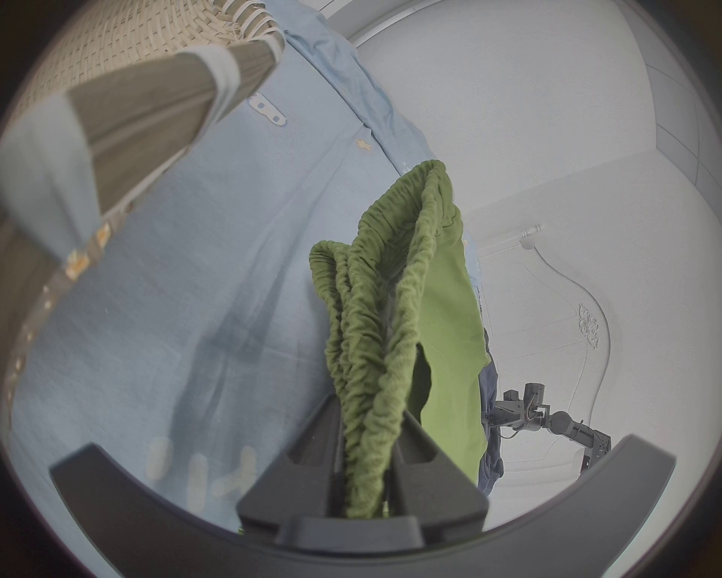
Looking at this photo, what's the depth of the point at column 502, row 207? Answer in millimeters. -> 1314 mm.
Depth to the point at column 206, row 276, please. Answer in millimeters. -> 69 mm.
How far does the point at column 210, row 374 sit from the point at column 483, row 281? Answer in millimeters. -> 1336 mm.
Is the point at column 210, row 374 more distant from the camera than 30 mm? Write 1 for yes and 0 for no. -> 1
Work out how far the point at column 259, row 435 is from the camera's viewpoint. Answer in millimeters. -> 68 mm.
